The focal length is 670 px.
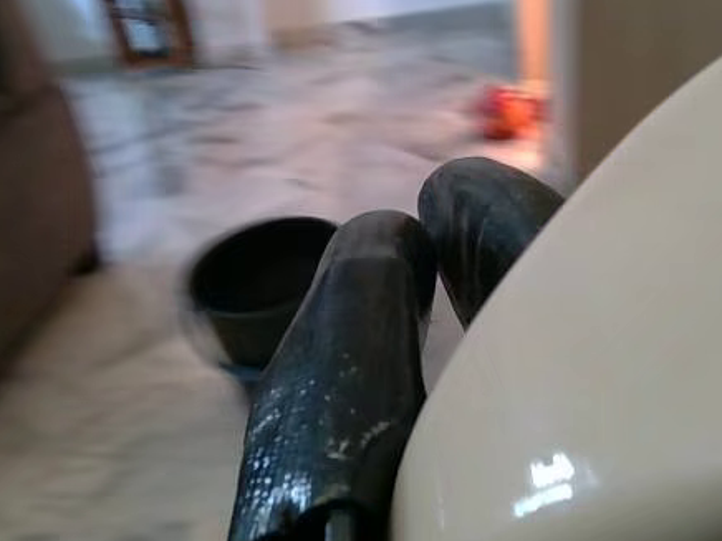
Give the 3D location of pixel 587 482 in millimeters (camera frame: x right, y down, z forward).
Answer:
(23, 22, 69)

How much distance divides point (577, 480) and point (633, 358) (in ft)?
0.047

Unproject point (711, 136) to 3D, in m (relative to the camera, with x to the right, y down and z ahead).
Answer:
(0.038, -0.015, 0.072)

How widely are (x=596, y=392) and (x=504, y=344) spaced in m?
0.016

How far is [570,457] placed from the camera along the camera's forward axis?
0.234 feet

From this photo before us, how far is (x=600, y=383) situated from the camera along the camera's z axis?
73 mm

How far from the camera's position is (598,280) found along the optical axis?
77 mm

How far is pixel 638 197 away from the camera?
0.249 feet

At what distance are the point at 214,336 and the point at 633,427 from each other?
908 millimetres

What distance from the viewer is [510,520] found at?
0.243ft

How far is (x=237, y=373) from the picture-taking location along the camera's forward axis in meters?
0.953

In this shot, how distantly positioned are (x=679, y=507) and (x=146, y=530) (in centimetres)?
98.3

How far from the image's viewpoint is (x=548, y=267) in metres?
0.085

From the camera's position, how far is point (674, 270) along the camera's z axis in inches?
2.81

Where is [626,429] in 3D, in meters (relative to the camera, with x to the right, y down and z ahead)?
(0.028, 0.016, 0.069)

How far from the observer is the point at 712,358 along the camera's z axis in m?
0.066
